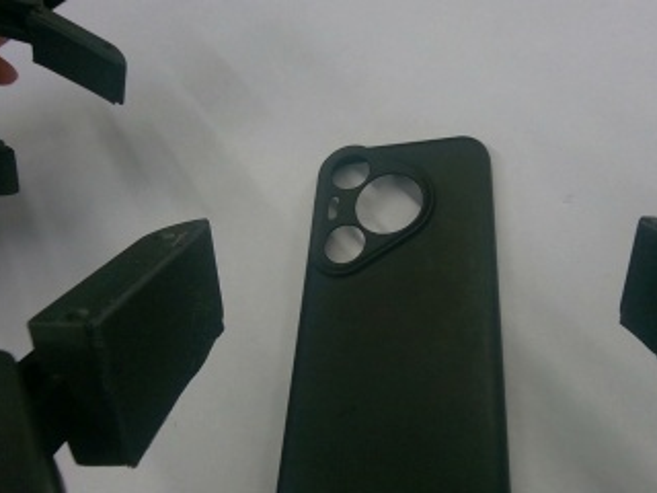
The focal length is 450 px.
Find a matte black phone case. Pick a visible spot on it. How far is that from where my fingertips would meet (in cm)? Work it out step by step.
Where the fingertips would meet: pixel (424, 272), depth ~ 11.2 cm
Matte black phone case: pixel (395, 430), depth ~ 14.7 cm
Ahead = object depth - fingertip depth = 14.7 - 11.2 = 3.5 cm
Right of the fingertips ~ -0.7 cm
Down from the fingertips ~ 5.4 cm
Total distance = sqrt(ahead**2 + right**2 + down**2) = sqrt(3.5**2 + (-0.7)**2 + 5.4**2) = 6.5 cm
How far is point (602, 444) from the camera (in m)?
0.140
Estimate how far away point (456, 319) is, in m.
0.159
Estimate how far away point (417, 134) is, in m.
0.214
